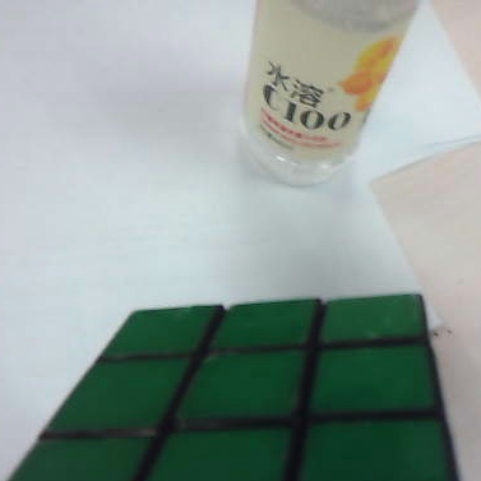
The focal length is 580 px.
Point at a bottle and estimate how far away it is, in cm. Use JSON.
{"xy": [324, 54], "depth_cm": 22.7}
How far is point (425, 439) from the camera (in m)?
0.070
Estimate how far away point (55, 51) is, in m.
0.303
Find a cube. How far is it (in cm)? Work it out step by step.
Position in the image: (248, 458)
Opposite edges: (29, 453), (452, 453)
Size in the image = 452 - 29 = 423 px
Real size ≈ 5.6 cm
Distance = focal length · real size / size in the image = 580 · 5.6 / 423 = 7.7 cm
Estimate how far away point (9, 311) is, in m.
0.254
